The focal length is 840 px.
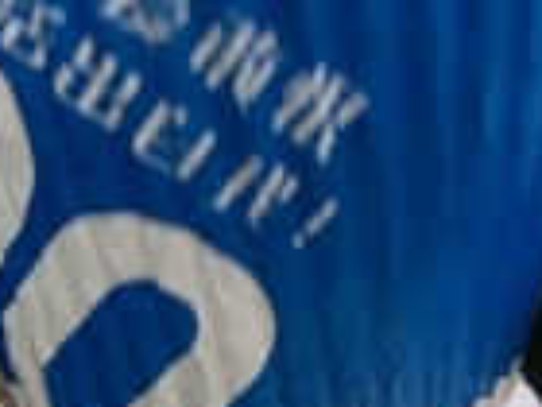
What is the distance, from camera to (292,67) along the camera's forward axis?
0.06m

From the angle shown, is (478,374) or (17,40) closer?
(17,40)

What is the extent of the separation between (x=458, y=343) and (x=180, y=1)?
4.3 centimetres

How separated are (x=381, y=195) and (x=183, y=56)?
0.065 feet

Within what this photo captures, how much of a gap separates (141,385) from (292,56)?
35 mm

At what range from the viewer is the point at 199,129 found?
0.211 feet

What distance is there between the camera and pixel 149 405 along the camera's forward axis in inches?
3.10

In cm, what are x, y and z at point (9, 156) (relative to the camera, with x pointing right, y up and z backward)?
(-2.2, 0.4, -6.9)

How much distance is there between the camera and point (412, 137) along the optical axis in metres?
0.07

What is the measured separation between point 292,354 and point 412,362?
0.01 metres

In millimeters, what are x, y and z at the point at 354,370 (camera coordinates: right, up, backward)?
(7, -15, -78)

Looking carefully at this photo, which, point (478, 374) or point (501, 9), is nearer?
point (501, 9)

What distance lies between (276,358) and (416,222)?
0.02 meters

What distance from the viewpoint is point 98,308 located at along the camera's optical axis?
7.5 cm

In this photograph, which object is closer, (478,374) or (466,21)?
(466,21)

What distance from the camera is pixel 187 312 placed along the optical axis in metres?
0.07

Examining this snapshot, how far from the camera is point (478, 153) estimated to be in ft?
0.23

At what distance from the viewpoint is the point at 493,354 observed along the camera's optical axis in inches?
3.41

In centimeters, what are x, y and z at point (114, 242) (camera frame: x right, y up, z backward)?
(-1.3, -0.3, -7.1)

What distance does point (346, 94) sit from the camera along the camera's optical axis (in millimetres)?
64
